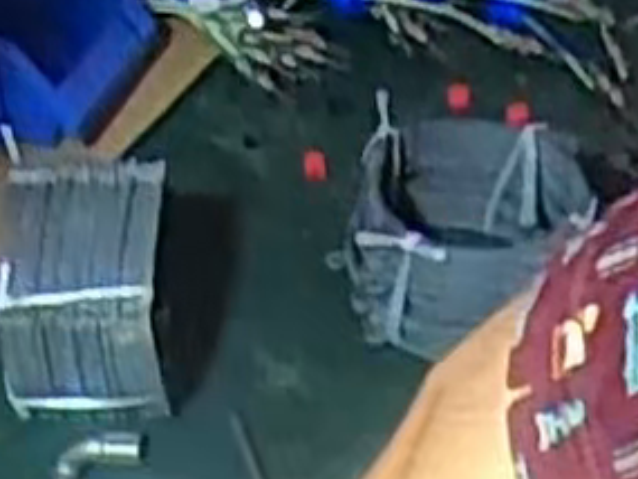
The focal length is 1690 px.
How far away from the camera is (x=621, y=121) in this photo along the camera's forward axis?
107.2cm

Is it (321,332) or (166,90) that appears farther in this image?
(166,90)

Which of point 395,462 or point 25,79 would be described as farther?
point 25,79

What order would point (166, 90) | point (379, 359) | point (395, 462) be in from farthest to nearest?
1. point (166, 90)
2. point (379, 359)
3. point (395, 462)

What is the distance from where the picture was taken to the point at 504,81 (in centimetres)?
109.6

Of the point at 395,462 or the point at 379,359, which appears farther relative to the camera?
the point at 379,359

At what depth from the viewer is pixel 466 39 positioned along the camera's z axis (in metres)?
1.106

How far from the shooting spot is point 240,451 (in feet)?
2.838

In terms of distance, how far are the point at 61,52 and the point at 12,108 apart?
0.145 feet

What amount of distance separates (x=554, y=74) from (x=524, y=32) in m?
0.035

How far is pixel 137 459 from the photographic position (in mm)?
851

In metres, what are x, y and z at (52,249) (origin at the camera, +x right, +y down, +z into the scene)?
(-0.127, 0.005, 0.802)

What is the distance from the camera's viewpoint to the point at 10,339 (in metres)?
0.812

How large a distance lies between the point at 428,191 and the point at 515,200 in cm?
5.0

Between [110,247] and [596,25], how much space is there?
443 millimetres

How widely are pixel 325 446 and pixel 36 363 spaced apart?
0.520 ft

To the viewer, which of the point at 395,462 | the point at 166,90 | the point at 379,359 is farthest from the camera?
the point at 166,90

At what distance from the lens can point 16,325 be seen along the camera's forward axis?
0.804 m

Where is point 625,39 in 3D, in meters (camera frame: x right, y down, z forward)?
(0.200, -0.130, 1.116)

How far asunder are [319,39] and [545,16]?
6.05 inches

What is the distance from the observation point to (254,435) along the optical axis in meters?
0.873

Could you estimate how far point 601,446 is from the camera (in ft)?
1.047

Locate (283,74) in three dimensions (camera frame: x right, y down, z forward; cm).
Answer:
(-2.3, -10.4, 107.7)
